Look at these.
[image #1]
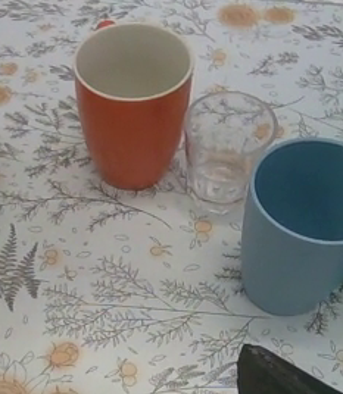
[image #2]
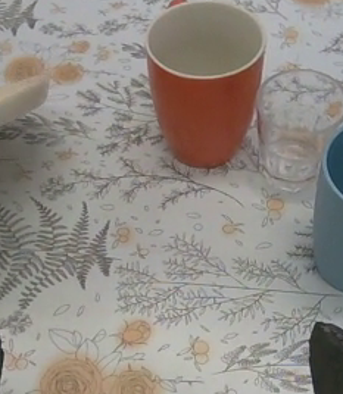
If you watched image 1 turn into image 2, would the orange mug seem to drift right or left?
right
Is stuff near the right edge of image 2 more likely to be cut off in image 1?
no
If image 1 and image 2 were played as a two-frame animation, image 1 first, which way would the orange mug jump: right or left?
right
